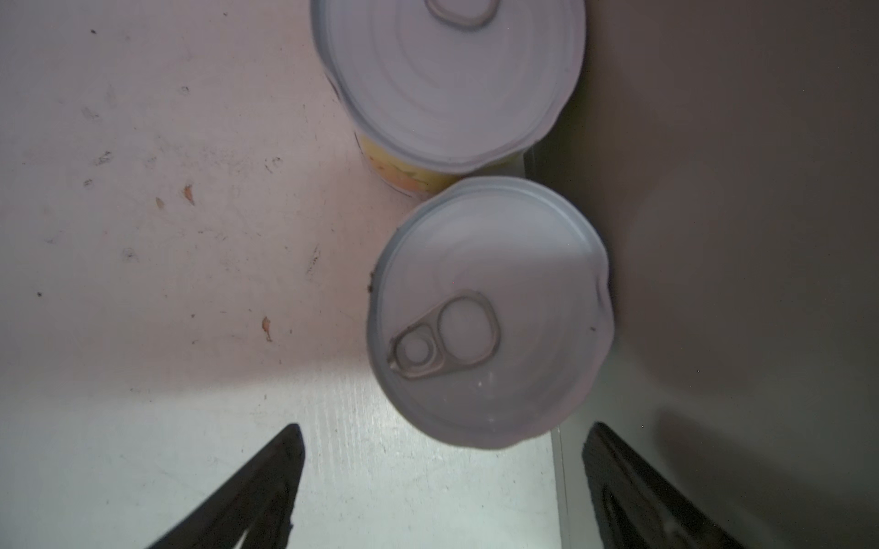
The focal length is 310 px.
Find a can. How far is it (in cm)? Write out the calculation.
Pixel: (490, 321)
Edge pixels: (477, 447), (506, 176)
Apparent span = √((506 − 477)² + (447 − 176)²) = 273 px
Actual span ≈ 7.4 cm
Depth = focal length × actual span / apparent span = 310 × 7.4 / 273 = 8.4 cm
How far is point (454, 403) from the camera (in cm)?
9.2
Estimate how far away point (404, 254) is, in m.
0.09
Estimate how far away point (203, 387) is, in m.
0.14
